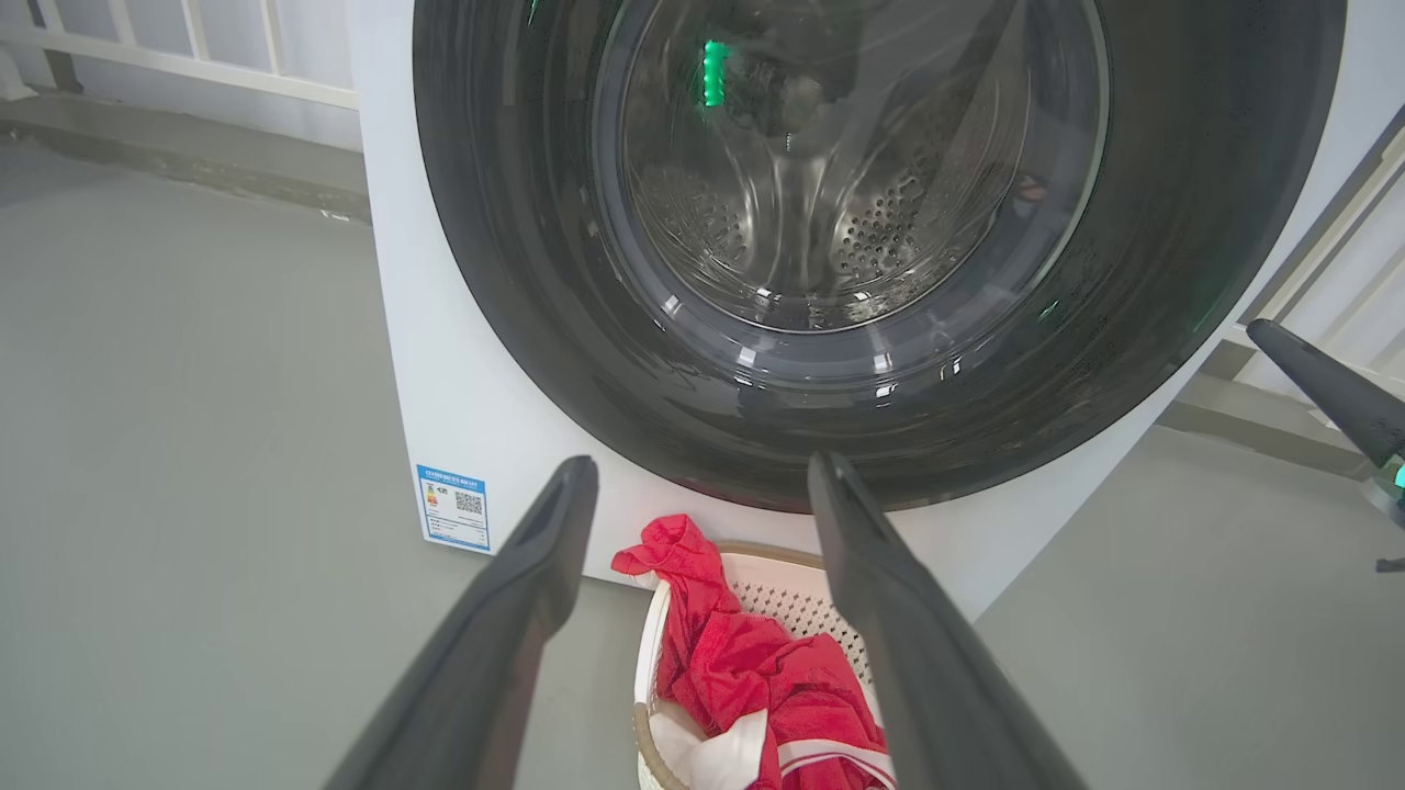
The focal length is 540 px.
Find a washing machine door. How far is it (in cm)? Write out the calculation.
Location: (1154, 273)
Edge pixels: (454, 256), (1266, 256)
Apparent size = 1266 − 454 = 812 px
True size ≈ 48.3 cm
Depth = focal length × true size / apparent size = 540 × 48.3 / 812 = 32.1 cm
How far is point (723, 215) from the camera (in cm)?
39.1
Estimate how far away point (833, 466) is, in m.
0.095
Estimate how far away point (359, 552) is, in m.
0.595
